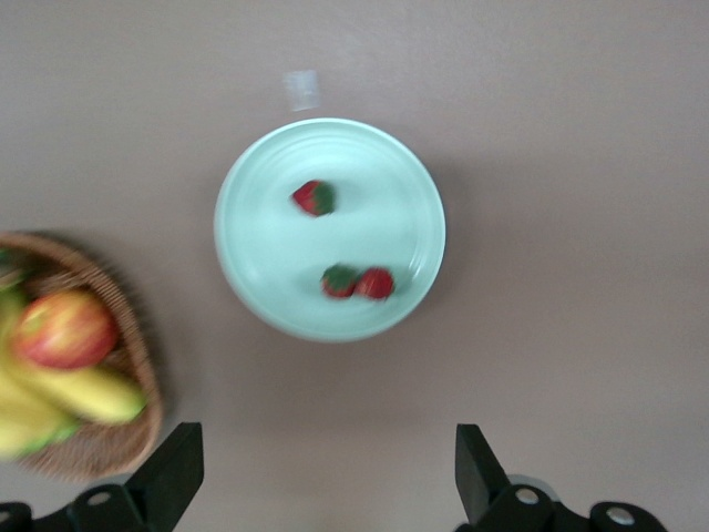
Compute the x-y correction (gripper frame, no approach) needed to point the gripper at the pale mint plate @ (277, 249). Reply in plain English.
Shift 64 millimetres left and 61 millimetres up.
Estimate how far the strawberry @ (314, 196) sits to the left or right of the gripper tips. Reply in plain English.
It comes to 26 millimetres left.
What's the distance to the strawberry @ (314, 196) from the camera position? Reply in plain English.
Maybe 357 millimetres.
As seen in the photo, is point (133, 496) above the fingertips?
No.
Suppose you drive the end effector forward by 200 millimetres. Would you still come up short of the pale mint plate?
Yes
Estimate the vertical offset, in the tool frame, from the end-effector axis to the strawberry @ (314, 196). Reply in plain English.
It's 106 millimetres up.
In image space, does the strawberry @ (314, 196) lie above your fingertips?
Yes.
